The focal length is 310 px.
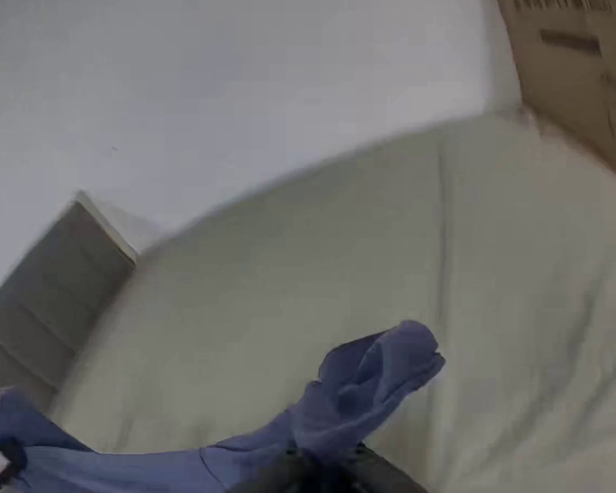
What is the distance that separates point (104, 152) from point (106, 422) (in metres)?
0.93

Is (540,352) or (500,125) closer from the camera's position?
(540,352)

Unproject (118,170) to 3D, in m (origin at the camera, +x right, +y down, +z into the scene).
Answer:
(-0.695, -0.309, 1.006)

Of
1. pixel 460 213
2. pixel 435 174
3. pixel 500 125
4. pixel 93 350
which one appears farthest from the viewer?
pixel 93 350

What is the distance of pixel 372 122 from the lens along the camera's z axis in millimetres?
840

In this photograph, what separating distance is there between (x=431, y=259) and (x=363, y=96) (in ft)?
1.94

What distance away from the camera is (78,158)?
3.212ft

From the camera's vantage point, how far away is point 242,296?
0.55 meters

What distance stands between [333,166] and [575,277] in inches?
26.20

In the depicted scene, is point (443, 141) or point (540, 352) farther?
point (443, 141)

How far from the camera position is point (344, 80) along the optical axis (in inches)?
30.72

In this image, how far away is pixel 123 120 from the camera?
0.89 meters

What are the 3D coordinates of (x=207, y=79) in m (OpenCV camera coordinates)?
(-0.291, -0.498, 0.809)

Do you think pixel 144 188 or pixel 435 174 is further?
pixel 144 188

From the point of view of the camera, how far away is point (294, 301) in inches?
18.22

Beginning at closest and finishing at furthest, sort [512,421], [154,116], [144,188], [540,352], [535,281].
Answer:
[512,421], [540,352], [535,281], [154,116], [144,188]

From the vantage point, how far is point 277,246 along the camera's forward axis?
2.040 ft

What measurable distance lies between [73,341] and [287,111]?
98.5 cm

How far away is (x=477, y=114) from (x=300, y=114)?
49.4 centimetres

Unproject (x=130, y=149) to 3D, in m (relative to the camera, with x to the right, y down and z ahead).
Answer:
(-0.611, -0.363, 0.954)

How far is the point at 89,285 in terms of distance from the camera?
941 millimetres

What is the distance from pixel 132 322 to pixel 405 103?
93.9 centimetres

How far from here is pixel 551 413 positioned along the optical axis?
18.4cm
